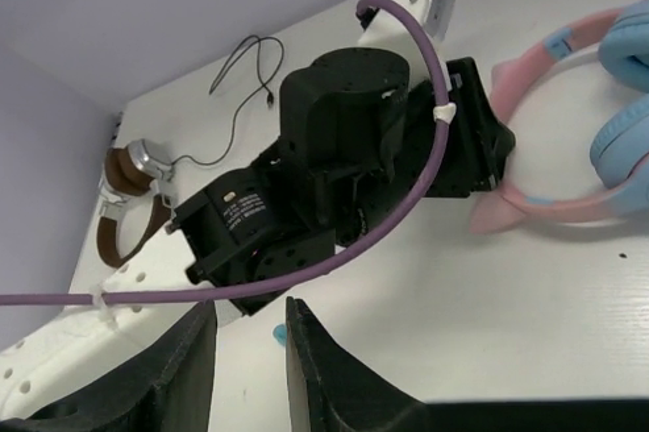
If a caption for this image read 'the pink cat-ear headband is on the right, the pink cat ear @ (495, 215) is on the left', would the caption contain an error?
no
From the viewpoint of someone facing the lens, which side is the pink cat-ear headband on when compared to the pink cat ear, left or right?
left
